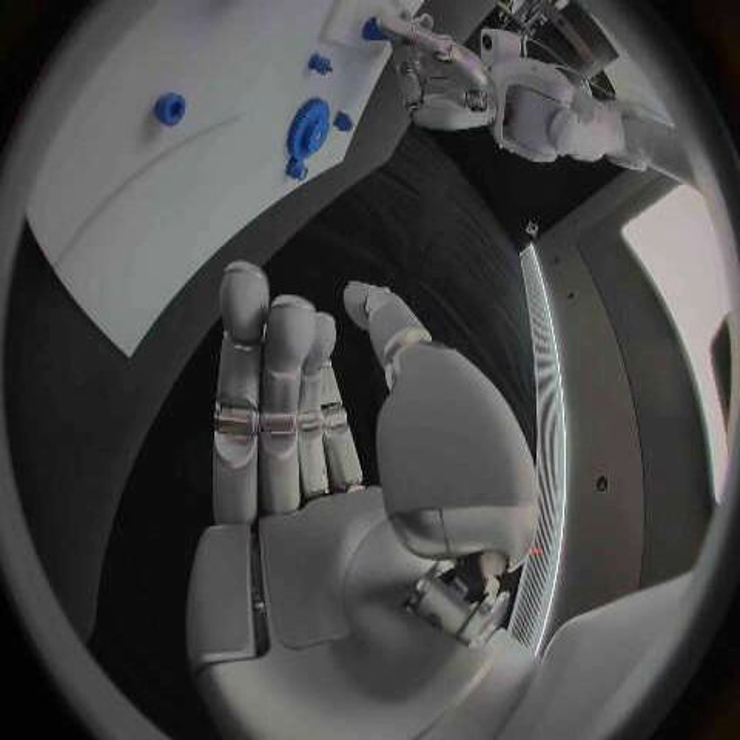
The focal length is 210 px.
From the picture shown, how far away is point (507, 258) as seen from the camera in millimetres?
1654

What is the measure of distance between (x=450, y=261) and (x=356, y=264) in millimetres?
685

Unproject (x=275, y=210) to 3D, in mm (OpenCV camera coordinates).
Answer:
(-118, -170, 231)

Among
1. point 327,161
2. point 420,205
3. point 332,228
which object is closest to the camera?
point 327,161

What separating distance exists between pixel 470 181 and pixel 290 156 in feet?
8.593

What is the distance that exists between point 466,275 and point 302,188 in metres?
1.263

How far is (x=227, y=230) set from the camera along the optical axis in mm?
163

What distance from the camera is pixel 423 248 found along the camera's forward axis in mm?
1092

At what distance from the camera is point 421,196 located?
1.250m

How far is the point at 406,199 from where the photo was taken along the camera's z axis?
1.161m

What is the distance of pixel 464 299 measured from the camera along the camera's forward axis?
114.4 centimetres

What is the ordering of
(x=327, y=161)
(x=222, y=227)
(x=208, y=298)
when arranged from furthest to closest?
(x=327, y=161) > (x=208, y=298) > (x=222, y=227)

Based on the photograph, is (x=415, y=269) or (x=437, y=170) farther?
(x=437, y=170)

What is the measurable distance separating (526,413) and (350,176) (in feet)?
5.215

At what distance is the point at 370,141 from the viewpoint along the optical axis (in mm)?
337

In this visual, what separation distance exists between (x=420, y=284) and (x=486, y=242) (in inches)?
42.57

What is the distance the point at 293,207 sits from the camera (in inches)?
10.59

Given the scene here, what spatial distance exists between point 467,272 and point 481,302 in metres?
0.192

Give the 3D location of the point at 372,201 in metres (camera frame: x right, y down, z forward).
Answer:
(0.052, -0.762, 1.028)

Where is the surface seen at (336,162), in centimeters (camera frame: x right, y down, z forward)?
(-4.4, -27.5, 27.8)

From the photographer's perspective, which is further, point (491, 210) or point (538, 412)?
point (491, 210)

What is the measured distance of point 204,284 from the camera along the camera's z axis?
0.593 feet

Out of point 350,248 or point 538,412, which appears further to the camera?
point 538,412
